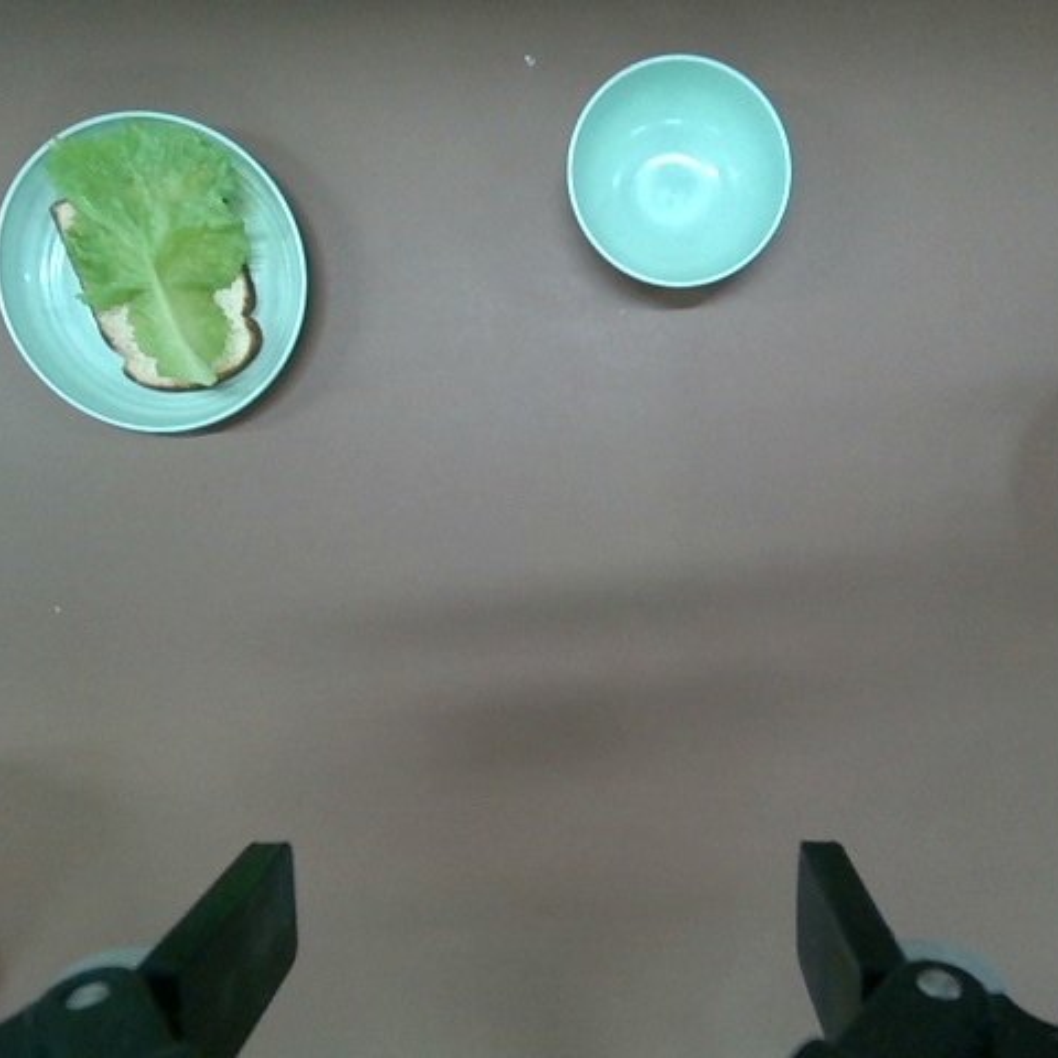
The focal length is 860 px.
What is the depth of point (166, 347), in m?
0.542
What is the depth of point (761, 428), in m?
0.584
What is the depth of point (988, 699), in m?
0.610
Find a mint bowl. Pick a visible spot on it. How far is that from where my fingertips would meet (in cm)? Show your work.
Where the fingertips would meet: pixel (548, 861), depth ≈ 16.4 cm
Mint bowl: pixel (679, 148), depth ≈ 55.0 cm
Ahead = object depth − fingertip depth = 55.0 − 16.4 = 38.6 cm
Right of the fingertips ≈ 6.1 cm
Down from the fingertips ≈ -31.4 cm
Straight-line distance = √(ahead² + right² + down²) = √(38.6² + 6.1² + (-31.4)²) = 50.1 cm
